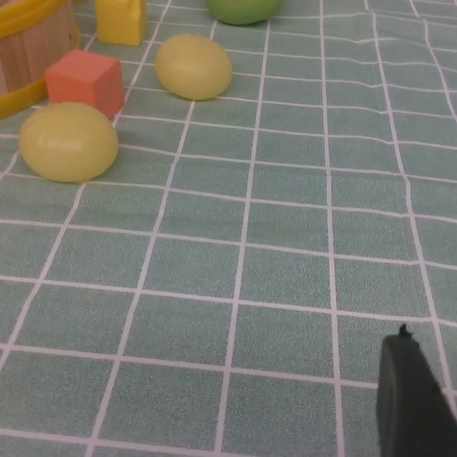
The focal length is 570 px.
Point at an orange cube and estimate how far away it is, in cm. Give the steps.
Pixel: (85, 80)
Edges: (47, 70), (124, 91)
Size in the image = √((124 − 47)² + (91 − 70)²) = 80 px
Physical size ≈ 5.3 cm
Depth = focal length × physical size / size in the image = 570 × 5.3 / 80 = 37.8 cm
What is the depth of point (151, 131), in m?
0.39
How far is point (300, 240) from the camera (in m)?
0.31
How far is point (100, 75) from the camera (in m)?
0.38
